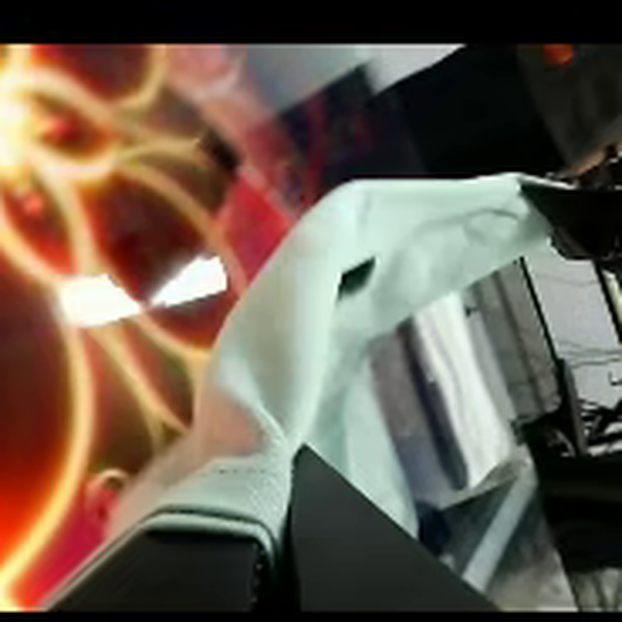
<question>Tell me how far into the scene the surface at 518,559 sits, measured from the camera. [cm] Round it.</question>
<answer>109 cm from the camera.</answer>
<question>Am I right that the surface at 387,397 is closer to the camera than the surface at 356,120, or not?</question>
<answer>Yes.</answer>
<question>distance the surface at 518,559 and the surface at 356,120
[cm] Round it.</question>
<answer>Around 62 cm.</answer>
